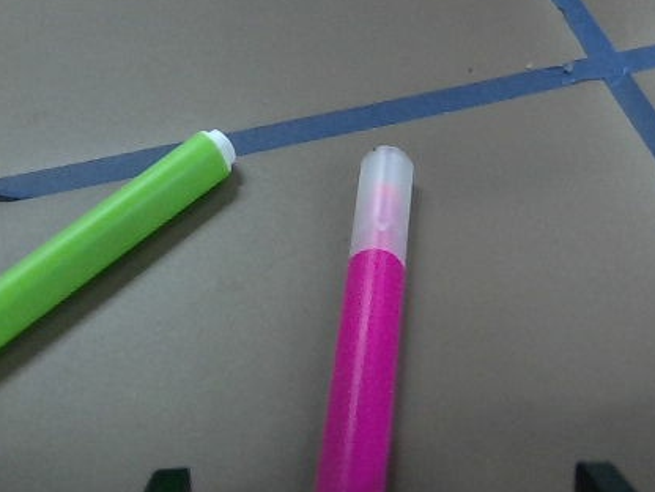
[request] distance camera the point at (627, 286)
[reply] 201 mm.
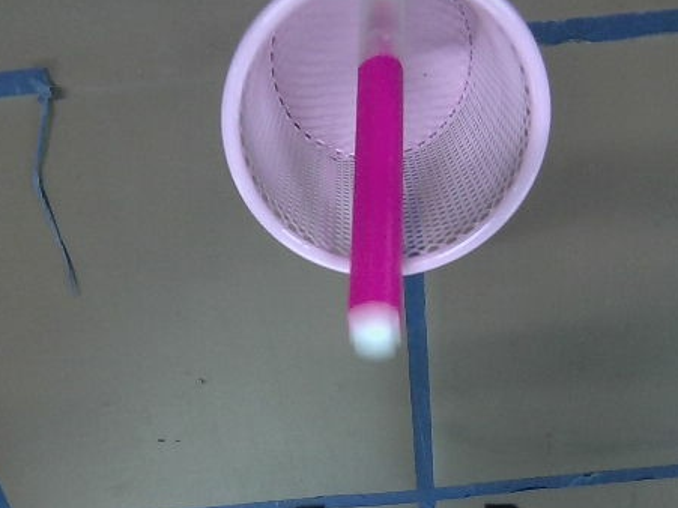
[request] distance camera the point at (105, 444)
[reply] 370 mm.
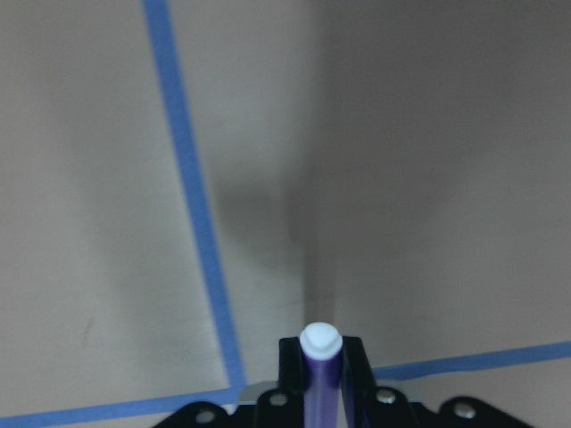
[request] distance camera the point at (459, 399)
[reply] 111 mm.
